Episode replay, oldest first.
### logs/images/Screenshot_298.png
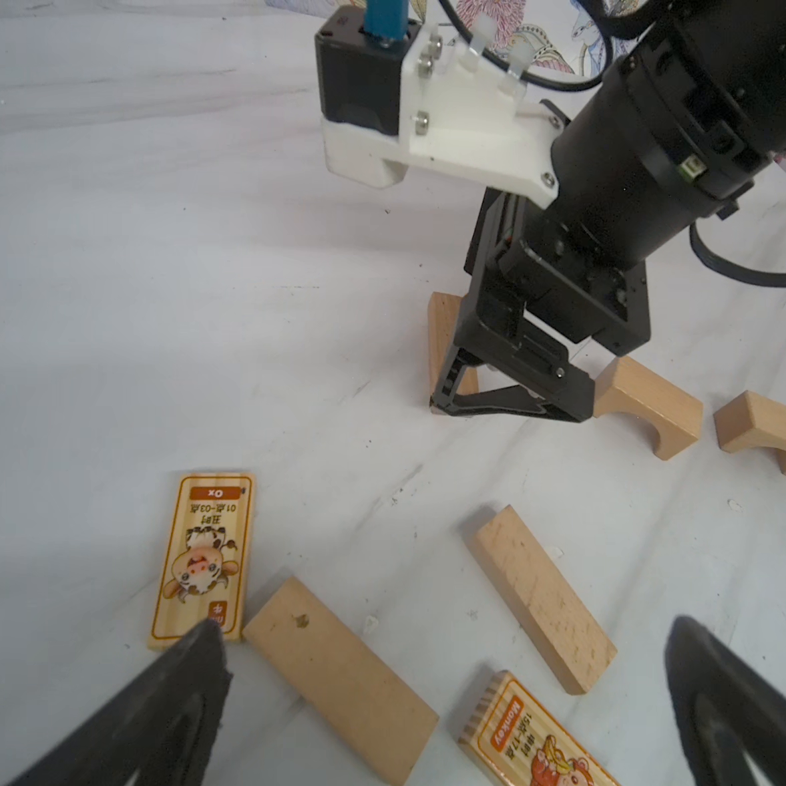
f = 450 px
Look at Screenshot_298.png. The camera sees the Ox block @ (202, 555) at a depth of 17.0 cm.
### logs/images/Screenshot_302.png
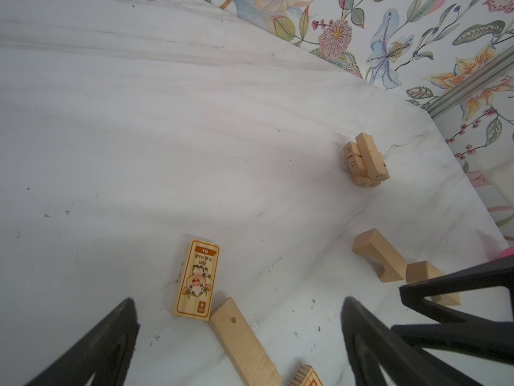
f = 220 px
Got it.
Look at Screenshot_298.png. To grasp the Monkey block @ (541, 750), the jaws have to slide right.
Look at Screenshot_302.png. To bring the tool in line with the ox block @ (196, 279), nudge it left.
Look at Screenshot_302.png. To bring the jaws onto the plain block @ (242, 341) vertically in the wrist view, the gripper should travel 10.0 cm down.
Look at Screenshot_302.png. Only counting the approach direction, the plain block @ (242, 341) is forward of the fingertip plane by 4.6 cm.
